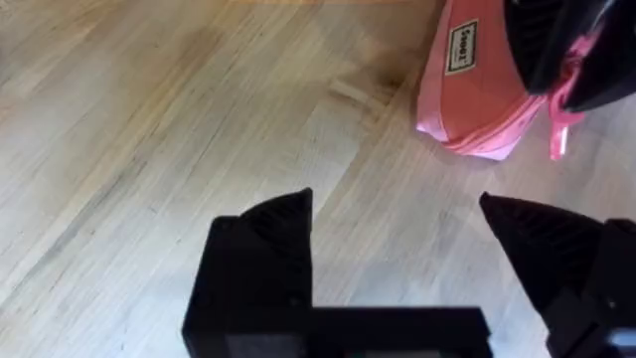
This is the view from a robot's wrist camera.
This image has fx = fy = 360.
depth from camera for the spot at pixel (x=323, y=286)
The camera sees the spot at pixel (x=323, y=286) at a depth of 0.243 meters.
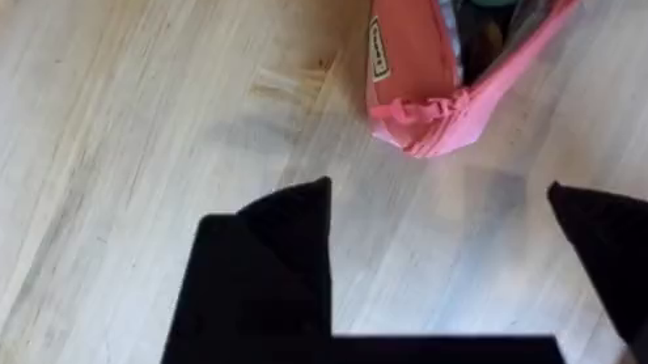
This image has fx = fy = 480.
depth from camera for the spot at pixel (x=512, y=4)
The camera sees the spot at pixel (x=512, y=4) at a depth of 0.297 meters.
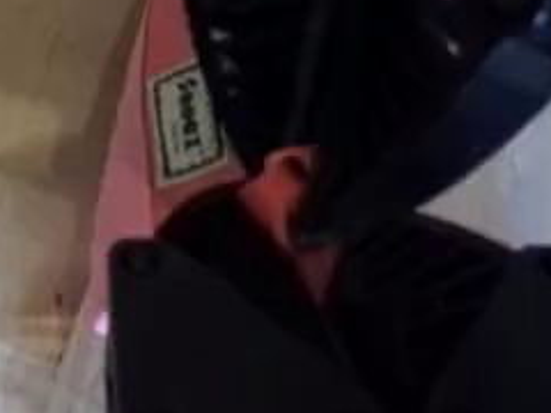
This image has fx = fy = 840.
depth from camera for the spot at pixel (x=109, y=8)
The camera sees the spot at pixel (x=109, y=8) at a depth of 0.321 meters.
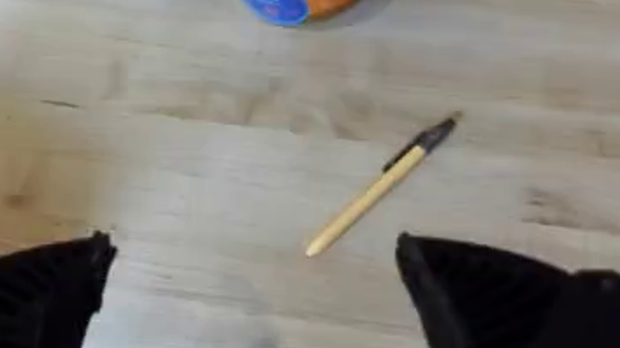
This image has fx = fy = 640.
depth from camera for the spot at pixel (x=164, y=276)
The camera sees the spot at pixel (x=164, y=276) at a depth of 0.442 meters.
